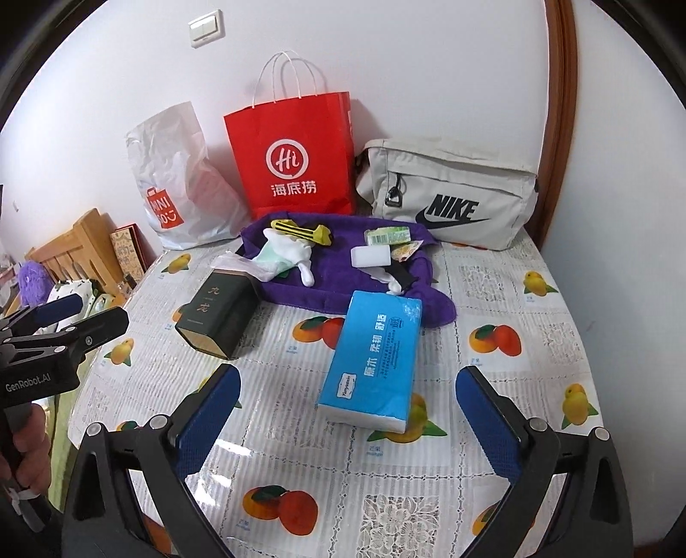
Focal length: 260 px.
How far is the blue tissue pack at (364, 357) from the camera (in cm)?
27.3
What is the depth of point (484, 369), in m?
0.299
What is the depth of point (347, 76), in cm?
41.9
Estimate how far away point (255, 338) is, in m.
0.365
